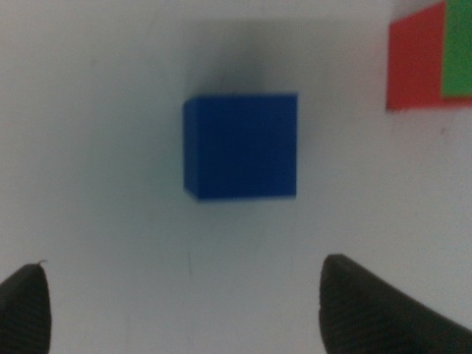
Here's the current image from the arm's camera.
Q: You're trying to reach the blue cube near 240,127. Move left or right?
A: right
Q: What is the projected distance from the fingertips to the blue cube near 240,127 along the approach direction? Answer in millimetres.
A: 108
